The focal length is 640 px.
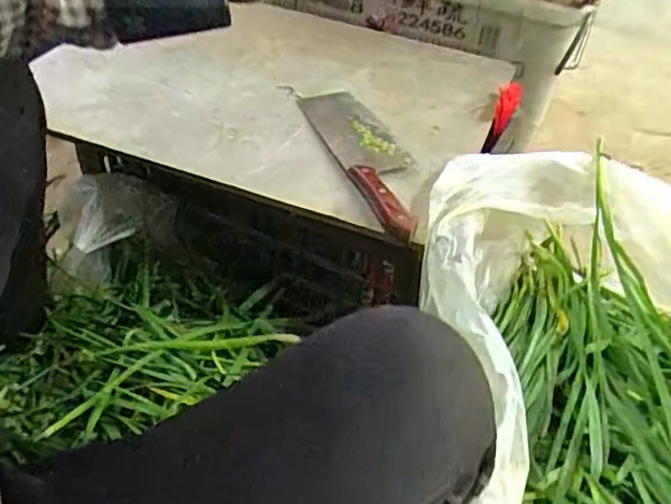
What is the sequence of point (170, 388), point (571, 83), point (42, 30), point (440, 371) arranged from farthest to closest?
point (571, 83), point (170, 388), point (42, 30), point (440, 371)

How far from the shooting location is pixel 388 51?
909 millimetres

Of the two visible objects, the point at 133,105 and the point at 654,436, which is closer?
the point at 654,436

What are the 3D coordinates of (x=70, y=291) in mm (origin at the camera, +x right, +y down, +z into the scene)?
(-312, 46, 766)

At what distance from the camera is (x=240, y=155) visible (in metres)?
0.705

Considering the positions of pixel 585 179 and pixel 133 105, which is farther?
pixel 133 105

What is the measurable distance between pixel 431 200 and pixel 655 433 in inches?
11.08

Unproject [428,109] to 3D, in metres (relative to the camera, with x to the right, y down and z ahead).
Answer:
(0.117, -0.180, 0.802)

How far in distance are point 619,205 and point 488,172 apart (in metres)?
0.178

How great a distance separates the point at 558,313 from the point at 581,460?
180 mm

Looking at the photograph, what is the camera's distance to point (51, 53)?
77.1 centimetres

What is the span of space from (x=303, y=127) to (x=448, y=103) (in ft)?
0.623

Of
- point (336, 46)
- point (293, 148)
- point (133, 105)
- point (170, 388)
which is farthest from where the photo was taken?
point (336, 46)

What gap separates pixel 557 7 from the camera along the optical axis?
899 mm

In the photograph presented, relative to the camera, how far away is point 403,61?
0.889 m

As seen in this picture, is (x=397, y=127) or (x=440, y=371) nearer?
(x=440, y=371)

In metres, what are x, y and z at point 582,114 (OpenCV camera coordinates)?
(0.503, -0.280, 1.283)

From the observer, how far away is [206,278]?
0.800 meters

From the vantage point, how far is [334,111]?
0.794m

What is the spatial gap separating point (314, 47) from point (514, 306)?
476mm

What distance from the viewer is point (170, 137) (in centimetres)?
73.9

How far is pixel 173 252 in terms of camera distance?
2.647 ft

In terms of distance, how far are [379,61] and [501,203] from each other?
374 millimetres
